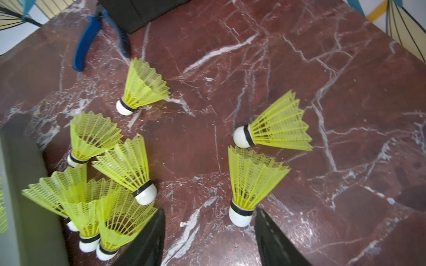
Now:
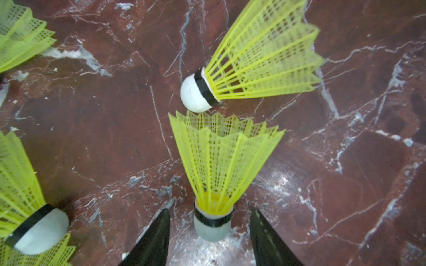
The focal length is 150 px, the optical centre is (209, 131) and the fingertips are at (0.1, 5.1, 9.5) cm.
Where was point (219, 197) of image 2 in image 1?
[247, 197]
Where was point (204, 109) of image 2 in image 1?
[245, 146]
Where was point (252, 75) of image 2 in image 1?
[275, 136]
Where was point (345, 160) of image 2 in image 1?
[338, 201]
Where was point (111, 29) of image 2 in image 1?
[199, 91]
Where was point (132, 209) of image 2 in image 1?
[191, 196]
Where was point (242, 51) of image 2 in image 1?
[272, 124]
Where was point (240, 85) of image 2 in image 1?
[269, 139]
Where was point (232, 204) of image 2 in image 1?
[254, 205]
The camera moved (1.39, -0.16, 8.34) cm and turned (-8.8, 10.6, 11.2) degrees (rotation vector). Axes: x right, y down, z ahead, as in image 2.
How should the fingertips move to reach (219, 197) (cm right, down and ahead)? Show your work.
Match in image 1: (247, 197)
Lens distortion: small
With the camera's turn undone = (247, 197) rotated by (8.8, -10.6, -11.2) degrees = (226, 164)
Shift in y = 164 - 197 = -33 px
Pixels from centre = 164 - 131 = 33 px
Depth = (focal length · move down - pixels from centre · move ahead) / shift = (150 · (-0.16) - 33 · 8.34) / (-33) = (-24 - 275.22) / (-33) = -299.22 / (-33) = 9.1 cm
Right of the camera ≈ 0.6 cm
Down from the camera ≈ 3.7 cm
From the fingertips = (right, down, depth) - fingertips = (0.6, 3.7, 9.1) - (0.1, 5.1, 9.5) = (0.5, -1.4, -0.4) cm
Between the fingers? maybe
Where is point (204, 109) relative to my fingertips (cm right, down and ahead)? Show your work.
Match in image 1: (245, 146)
Lens distortion: small
With the camera's turn undone = (245, 146) rotated by (8.8, -10.6, -11.2) degrees = (217, 118)
Shift in x = 217 - 204 = 13 px
Pixels from centre = 217 - 209 = 8 px
Depth = (focal length · move right - pixels from centre · move ahead) / shift = (150 · 1.39 - 8 · 8.34) / 13 = (208.5 - 66.72) / 13 = 141.78 / 13 = 10.9 cm
Right of the camera = (x - centre x) · depth / focal length = (204 - 209) · 10.9 / 150 = -0.4 cm
Down from the camera = (y - centre y) · depth / focal length = (109 - 131) · 10.9 / 150 = -1.6 cm
From the fingertips = (right, down, depth) - fingertips = (-0.4, -1.6, 10.9) - (0.1, 5.1, 9.5) = (-0.5, -6.7, 1.4) cm
Between the fingers? no
